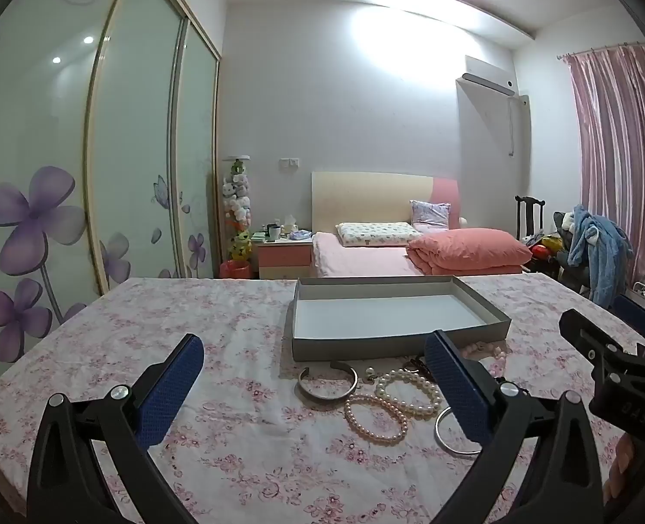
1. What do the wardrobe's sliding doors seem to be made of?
They seem to be made of frosted glass with metallic gold frames.
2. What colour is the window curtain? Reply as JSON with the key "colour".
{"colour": "pink"}
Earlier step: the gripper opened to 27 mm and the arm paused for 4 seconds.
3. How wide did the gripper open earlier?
27 mm
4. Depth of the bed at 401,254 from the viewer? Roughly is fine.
~184cm
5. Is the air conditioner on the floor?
No, it's on the wall.
